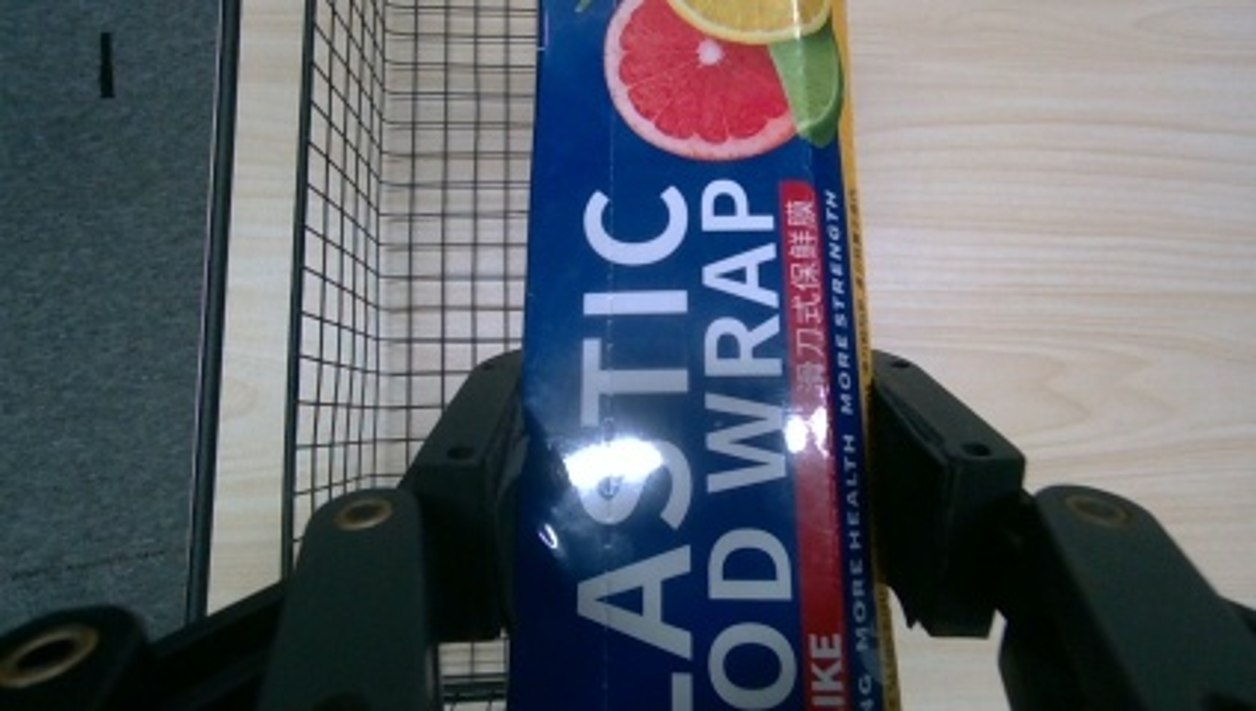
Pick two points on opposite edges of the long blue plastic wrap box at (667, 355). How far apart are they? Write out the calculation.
True size ~ 4.5 cm
Endpoints: (522, 355), (866, 355)
Size in the image = 866 - 522 = 344 px
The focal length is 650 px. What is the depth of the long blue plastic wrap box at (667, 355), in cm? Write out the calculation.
Distance from the camera = focal length * true size / size in the image = 650 * 4.5 / 344 = 8.5 cm
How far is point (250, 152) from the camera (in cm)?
26.2
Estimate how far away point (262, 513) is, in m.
0.248
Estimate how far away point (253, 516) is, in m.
0.248
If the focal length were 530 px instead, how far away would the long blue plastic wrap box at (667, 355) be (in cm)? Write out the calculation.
Distance from the camera = focal length * true size / size in the image = 530 * 4.5 / 344 = 6.9 cm
